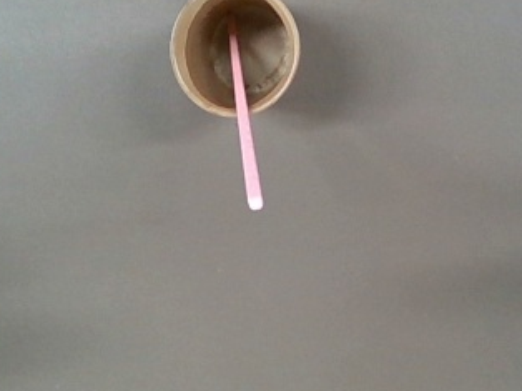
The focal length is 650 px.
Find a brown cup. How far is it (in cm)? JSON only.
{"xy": [270, 47], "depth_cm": 50.9}
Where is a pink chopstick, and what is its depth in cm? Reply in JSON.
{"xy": [248, 148], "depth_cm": 36.8}
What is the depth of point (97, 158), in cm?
53.9
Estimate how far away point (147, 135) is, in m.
0.54
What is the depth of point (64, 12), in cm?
51.6
